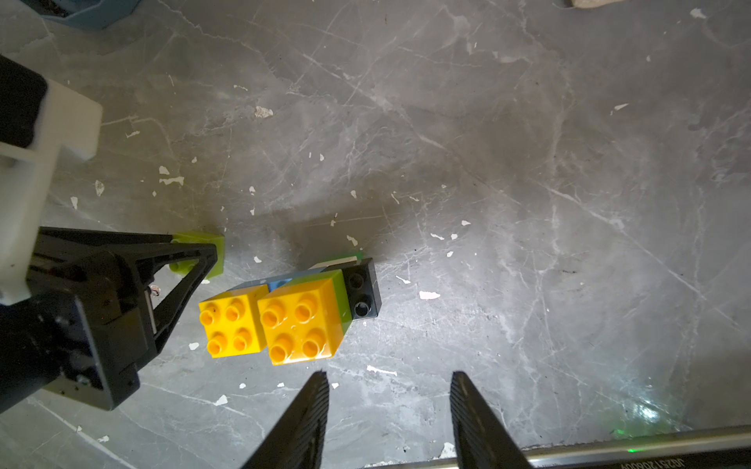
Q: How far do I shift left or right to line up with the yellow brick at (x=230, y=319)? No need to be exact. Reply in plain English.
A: 3 inches left, more or less.
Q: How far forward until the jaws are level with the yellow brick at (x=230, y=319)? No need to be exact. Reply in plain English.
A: Looks like 2 inches.
